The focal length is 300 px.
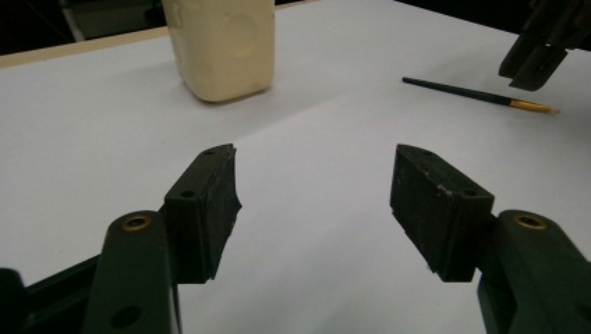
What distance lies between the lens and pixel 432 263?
8.4 cm

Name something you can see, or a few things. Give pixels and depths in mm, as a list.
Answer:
- brush [473, 95]: 318 mm
- cup [223, 45]: 249 mm

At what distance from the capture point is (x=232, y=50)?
0.839 feet

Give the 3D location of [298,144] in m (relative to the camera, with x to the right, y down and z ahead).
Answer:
(0.003, -0.019, 0.250)

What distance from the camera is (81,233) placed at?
17.8 cm

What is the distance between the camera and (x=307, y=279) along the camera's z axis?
6.43 inches

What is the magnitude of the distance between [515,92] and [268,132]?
0.28 metres

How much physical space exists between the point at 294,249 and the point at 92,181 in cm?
15.0

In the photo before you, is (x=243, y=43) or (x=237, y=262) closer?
(x=237, y=262)

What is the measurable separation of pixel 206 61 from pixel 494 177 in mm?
247

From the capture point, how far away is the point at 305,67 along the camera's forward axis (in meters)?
0.36

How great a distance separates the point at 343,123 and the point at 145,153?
0.551 feet

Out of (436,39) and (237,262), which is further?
(436,39)

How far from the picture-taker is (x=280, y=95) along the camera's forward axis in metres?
0.31

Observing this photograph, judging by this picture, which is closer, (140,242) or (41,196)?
(140,242)

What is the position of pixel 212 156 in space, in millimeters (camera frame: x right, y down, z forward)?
(-27, -3, 99)

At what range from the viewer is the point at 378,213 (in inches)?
7.86

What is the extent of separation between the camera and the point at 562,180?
0.23m
